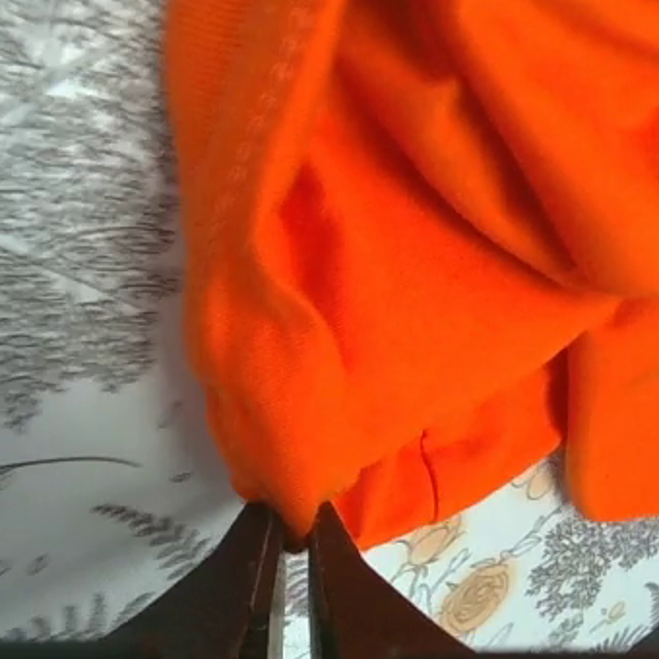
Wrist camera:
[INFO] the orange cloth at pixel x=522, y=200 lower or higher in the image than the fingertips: Higher.
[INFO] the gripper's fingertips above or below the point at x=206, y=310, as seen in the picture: Below.
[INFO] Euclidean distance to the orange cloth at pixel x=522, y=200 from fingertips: 7.1 cm.
